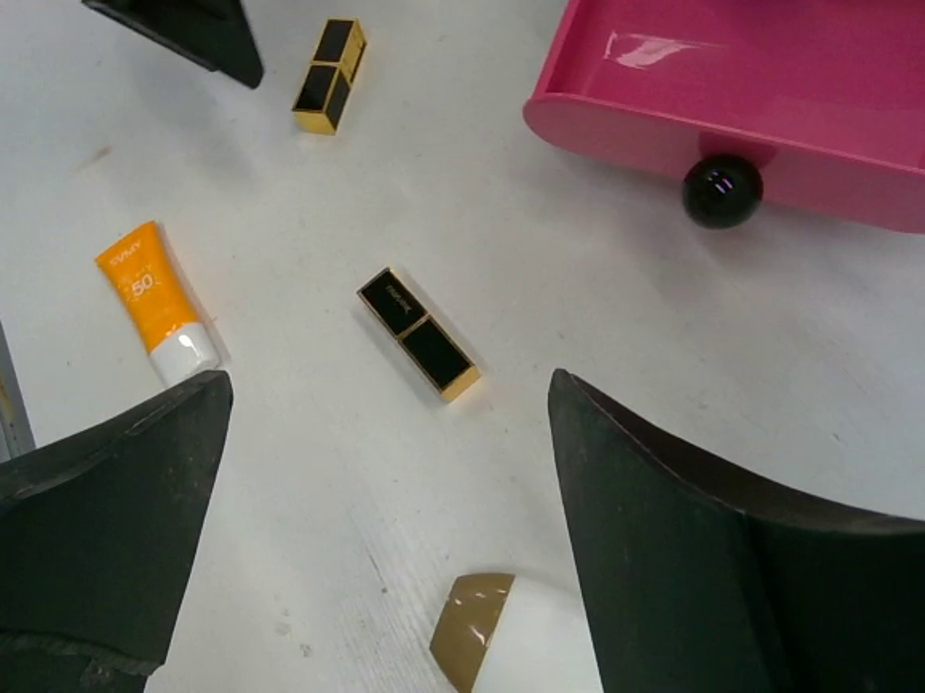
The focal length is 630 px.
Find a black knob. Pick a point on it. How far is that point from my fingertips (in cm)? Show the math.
Where the fingertips would meet: pixel (387, 389), depth ≈ 14.9 cm
Black knob: pixel (719, 189), depth ≈ 24.4 cm
Ahead = object depth − fingertip depth = 24.4 − 14.9 = 9.5 cm
Right of the fingertips ≈ 12.6 cm
Down from the fingertips ≈ -6.8 cm
Total distance = √(ahead² + right² + down²) = √(9.5² + 12.6² + (-6.8)²) = 17.2 cm
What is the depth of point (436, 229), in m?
0.364
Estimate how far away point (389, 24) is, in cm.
42.5
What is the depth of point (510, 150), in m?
0.371
